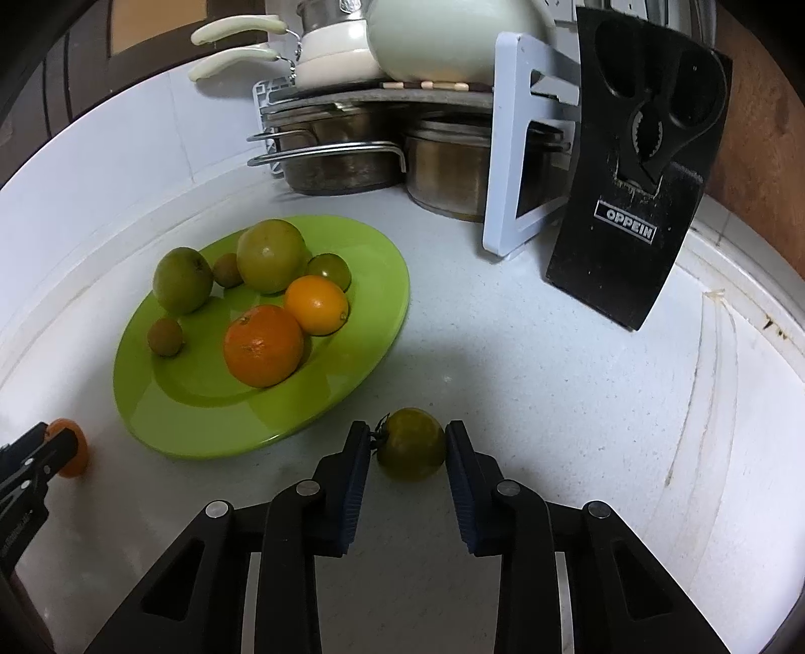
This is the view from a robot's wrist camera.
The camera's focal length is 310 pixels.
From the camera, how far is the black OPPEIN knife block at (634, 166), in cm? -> Along the camera's viewing axis, the black OPPEIN knife block at (634, 166) is 11.9 centimetres out.
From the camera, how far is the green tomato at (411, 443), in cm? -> Along the camera's viewing axis, the green tomato at (411, 443) is 10.6 centimetres out.
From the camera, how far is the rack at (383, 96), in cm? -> Along the camera's viewing axis, the rack at (383, 96) is 18.2 centimetres out.
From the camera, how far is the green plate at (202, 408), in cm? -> Along the camera's viewing axis, the green plate at (202, 408) is 13.5 centimetres out.
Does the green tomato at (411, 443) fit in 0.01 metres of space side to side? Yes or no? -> No.
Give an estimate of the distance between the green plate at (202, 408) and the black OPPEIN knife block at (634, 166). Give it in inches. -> Between the green plate at (202, 408) and the black OPPEIN knife block at (634, 166), the distance is 10.8 inches.
